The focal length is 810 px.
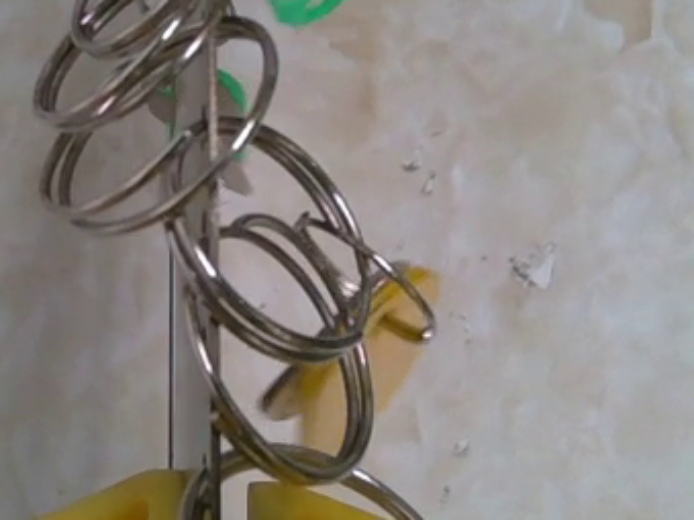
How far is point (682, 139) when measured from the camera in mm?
286

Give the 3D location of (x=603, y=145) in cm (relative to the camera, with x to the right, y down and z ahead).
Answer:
(8.6, -3.9, 29.0)

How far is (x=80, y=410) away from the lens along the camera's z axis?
28.5 centimetres

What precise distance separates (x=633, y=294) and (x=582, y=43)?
0.094 meters

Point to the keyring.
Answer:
[213,147]

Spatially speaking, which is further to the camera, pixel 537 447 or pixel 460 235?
pixel 460 235

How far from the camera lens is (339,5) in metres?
0.322

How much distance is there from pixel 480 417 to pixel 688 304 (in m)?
0.073

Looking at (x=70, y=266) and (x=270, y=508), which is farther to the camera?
(x=70, y=266)

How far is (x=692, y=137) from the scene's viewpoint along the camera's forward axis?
0.939 ft

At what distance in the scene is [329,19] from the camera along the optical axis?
1.053 feet

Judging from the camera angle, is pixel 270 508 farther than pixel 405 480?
No

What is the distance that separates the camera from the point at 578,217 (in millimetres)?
283

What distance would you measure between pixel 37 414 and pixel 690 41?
269 millimetres

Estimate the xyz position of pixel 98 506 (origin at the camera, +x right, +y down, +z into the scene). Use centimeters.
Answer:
(-2.5, 2.5, 7.9)

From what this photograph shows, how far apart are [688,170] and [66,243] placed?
225 mm

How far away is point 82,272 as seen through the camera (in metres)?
0.302

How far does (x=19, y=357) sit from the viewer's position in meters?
0.295
